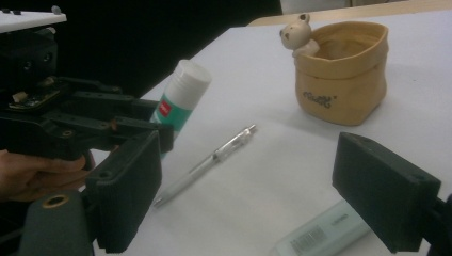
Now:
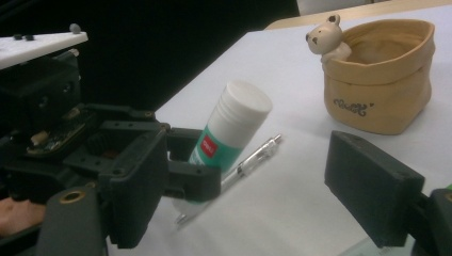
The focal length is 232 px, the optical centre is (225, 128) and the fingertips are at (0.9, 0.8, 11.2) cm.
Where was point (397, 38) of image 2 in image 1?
[359, 39]
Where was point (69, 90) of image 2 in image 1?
[48, 60]
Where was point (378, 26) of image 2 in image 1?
[344, 26]
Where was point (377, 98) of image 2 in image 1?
[340, 91]
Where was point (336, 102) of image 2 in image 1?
[305, 95]
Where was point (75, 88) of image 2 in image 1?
[53, 58]
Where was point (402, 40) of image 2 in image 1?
[363, 40]
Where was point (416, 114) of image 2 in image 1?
[373, 108]
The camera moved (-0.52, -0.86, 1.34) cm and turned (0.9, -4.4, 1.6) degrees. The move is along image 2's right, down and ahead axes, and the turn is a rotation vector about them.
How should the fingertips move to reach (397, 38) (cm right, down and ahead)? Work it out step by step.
Same point in image 1: (359, 39)
Lens distortion: small
Corrected for the turn = (359, 39) rotated by (-0.9, 4.4, -1.6) degrees = (380, 35)
Disparity in x = 380 - 397 = -17 px
Pixels from centre = 380 - 225 = 155 px
Depth = (focal length × move right - pixels from centre × move ahead) / disparity = (232 × (-0.52) - 155 × 1.34) / (-17) = (-120.64 - 207.7) / (-17) = -328.34 / (-17) = 19.3 cm
Right of the camera = (x - centre x) × depth / focal length = (397 - 225) × 19.3 / 232 = 14.3 cm
Down from the camera = (y - centre y) × depth / focal length = (38 - 128) × 19.3 / 232 = -7.5 cm
Offset = (right, down, depth) - fingertips = (14.3, -7.5, 19.3) - (0.9, 0.8, 11.2) = (13.4, -8.3, 8.1) cm
Between the fingers? no
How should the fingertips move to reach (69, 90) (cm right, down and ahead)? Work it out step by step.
Same point in image 1: (48, 60)
Lens distortion: too large to triangulate
Depth ≈ 15.1 cm
Right of the camera = (x - centre x) × depth / focal length = (69 - 225) × 15.1 / 232 = -10.2 cm
Down from the camera = (y - centre y) × depth / focal length = (90 - 128) × 15.1 / 232 = -2.5 cm
Offset = (right, down, depth) - fingertips = (-10.2, -2.5, 15.1) - (0.9, 0.8, 11.2) = (-11.1, -3.3, 3.9) cm
Between the fingers? no
